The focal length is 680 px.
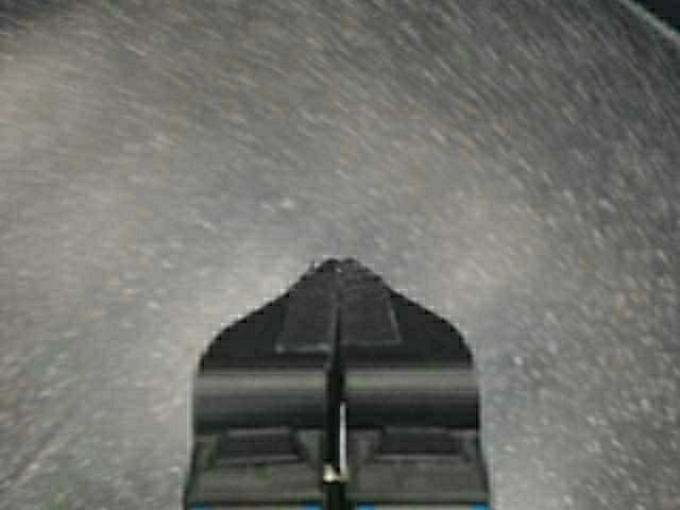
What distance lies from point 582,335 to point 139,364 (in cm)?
76.5

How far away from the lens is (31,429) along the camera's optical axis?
1003 millimetres

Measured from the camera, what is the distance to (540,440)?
1.157m

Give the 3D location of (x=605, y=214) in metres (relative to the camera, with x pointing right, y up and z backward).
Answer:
(0.460, 0.048, -1.340)

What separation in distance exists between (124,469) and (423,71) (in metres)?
0.893

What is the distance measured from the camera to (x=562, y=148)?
1371mm

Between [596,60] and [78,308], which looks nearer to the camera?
[78,308]

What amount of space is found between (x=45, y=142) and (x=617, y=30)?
3.911ft

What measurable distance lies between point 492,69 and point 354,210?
0.443 metres

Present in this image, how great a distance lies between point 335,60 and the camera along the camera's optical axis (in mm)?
1326

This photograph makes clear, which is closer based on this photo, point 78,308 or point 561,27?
point 78,308

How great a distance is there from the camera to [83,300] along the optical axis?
3.538 feet

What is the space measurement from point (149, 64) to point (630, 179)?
37.75 inches

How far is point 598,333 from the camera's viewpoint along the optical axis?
1249 millimetres

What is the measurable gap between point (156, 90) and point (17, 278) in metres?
0.402

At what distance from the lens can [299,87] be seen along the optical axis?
4.224 ft

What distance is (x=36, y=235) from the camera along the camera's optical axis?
1097 millimetres

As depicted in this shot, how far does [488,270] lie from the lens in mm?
1243

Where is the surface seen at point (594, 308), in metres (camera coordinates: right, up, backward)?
(0.414, -0.130, -1.263)

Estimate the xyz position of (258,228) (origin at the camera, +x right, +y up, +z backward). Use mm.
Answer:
(-192, 16, -1177)
